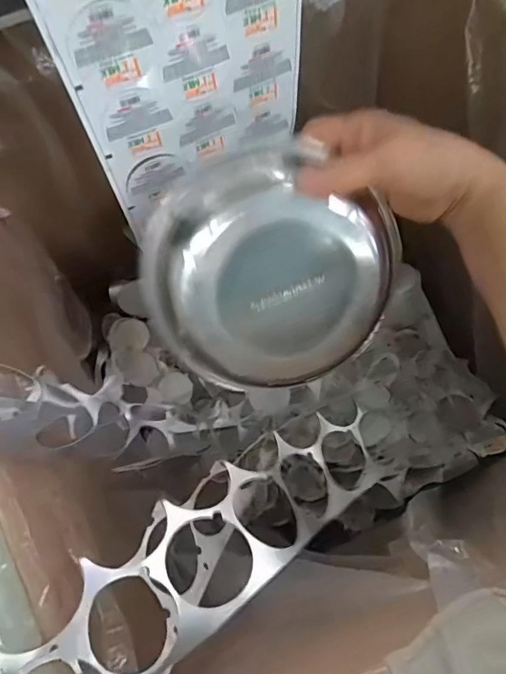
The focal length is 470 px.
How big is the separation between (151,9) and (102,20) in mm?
30

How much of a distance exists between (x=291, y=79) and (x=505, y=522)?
1.226 feet

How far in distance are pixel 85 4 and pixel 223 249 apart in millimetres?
161

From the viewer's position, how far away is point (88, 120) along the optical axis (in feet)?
1.10

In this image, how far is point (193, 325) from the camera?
35.0cm

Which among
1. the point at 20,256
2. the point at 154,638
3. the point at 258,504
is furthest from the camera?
the point at 258,504

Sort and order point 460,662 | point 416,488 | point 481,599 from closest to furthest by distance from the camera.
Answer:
point 460,662 < point 481,599 < point 416,488

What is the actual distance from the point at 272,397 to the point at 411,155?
1.299 ft

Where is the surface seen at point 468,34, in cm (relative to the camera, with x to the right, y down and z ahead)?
(20.4, -28.7, 45.0)

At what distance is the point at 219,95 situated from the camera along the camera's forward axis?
14.22 inches

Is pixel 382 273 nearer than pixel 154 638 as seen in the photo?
No

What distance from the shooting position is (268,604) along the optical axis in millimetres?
332

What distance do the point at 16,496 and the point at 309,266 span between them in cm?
24.2

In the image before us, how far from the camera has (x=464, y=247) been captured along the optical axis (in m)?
0.33

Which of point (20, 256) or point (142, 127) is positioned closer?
point (142, 127)

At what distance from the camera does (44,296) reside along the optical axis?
1.877ft

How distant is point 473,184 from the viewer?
0.30 m

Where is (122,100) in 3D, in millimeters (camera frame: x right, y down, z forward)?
(-91, -165, 330)

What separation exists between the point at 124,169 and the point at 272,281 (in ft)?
0.51

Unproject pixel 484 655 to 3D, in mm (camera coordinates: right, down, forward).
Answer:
(100, 137, 204)

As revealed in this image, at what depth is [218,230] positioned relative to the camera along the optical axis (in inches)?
12.74

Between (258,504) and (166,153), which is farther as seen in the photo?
(258,504)

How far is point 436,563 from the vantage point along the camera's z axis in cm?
31.7
